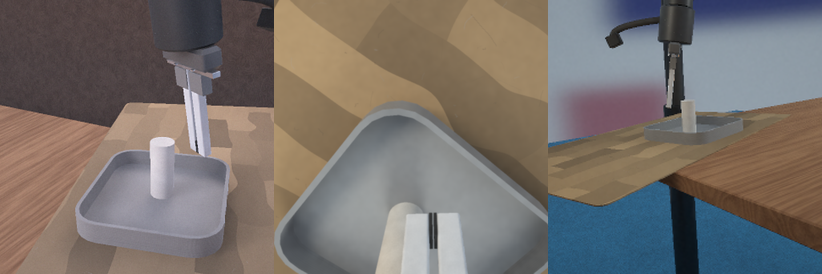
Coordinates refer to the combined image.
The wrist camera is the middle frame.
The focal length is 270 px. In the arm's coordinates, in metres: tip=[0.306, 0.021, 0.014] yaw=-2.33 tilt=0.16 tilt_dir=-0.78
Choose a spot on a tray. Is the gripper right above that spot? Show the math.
Tray: pixel (423, 181)
Going straight down, the gripper lands at: (431, 172)
Error right in the picture ≈ -0.007 m
Error up in the picture ≈ -0.008 m
Picture right, in the arm's axes = (cos(yaw), sin(yaw)) = (cos(-2.33), sin(-2.33)) = (-0.688, -0.725)
Picture up, in the arm's axes = (-sin(yaw), cos(yaw)) = (0.725, -0.688)
Move = error right × picture right + error up × picture up = -0.007 × (-0.688, -0.725) + (-0.008) × (0.725, -0.688) = (-0.001, 0.011) m
New position = tip + move = (0.306, 0.021) + (-0.001, 0.011) = (0.305, 0.032) m
Length of the move = √((-0.001)² + 0.011²) = 0.011 m
Lined up (within 0.02 m)? 0.011 < 0.02, so yes
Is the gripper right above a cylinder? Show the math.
Cylinder: pixel (395, 238)
Going straight down, the gripper lands at: (431, 172)
Error right in the picture ≈ -0.026 m
Error up in the picture ≈ -0.028 m
Picture right, in the arm's axes = (cos(yaw), sin(yaw)) = (cos(-2.33), sin(-2.33)) = (-0.688, -0.725)
Picture up, in the arm's axes = (-sin(yaw), cos(yaw)) = (0.725, -0.688)
Move = error right × picture right + error up × picture up = -0.026 × (-0.688, -0.725) + (-0.028) × (0.725, -0.688) = (-0.002, 0.038) m
New position = tip + move = (0.306, 0.021) + (-0.002, 0.038) = (0.304, 0.059) m
Length of the move = √((-0.002)² + 0.038²) = 0.038 m
Lined up (within 0.02 m)? 0.038 ≥ 0.02, so no
